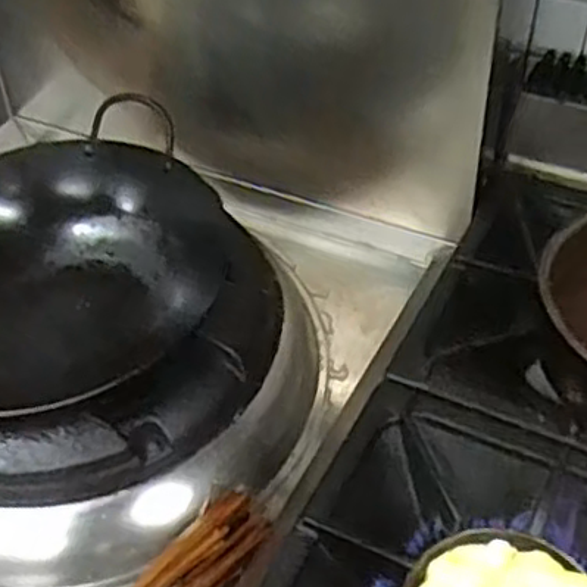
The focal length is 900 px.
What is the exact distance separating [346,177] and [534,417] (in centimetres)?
37.2

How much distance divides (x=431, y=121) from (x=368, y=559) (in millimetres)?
486

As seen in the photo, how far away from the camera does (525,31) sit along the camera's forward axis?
909 millimetres

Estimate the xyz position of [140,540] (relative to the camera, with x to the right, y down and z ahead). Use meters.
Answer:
(-0.130, 0.209, 0.745)

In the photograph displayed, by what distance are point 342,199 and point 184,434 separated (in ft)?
1.156

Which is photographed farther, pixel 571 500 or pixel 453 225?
pixel 453 225

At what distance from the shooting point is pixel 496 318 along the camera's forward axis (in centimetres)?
82.4

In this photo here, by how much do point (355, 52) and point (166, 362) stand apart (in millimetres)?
404

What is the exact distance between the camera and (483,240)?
84.9cm

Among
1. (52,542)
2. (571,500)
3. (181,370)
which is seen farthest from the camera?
(52,542)

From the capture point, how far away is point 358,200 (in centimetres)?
97.2

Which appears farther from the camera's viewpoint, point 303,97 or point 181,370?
point 303,97

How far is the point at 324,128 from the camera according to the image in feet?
3.143

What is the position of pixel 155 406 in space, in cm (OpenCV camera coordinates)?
(-11.3, 9.3, 72.5)

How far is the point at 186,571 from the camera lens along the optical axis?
67.5 centimetres

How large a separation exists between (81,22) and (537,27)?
0.486 meters

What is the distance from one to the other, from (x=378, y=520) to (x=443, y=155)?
0.437 m

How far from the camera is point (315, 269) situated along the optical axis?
0.989 meters

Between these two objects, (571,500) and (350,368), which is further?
(350,368)

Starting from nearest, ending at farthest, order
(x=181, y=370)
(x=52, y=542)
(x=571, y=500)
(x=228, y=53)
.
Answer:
(x=571, y=500), (x=181, y=370), (x=52, y=542), (x=228, y=53)

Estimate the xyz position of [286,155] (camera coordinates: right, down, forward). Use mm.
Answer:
(-8, -147, 967)

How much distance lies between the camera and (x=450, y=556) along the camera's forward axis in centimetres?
56.7

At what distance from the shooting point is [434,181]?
3.103 ft
